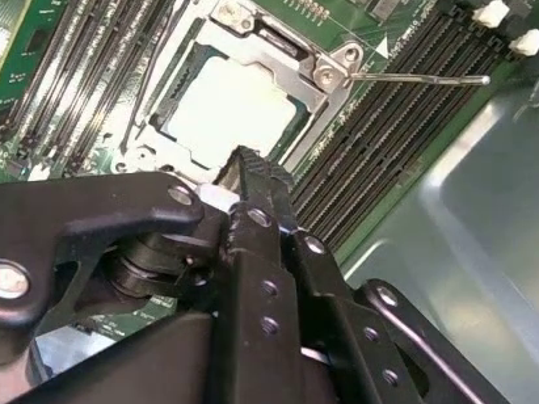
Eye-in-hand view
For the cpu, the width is 4.3 cm.
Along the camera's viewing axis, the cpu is 21.2 cm out.
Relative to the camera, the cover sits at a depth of 20.4 cm.
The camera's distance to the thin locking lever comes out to 21.2 cm.
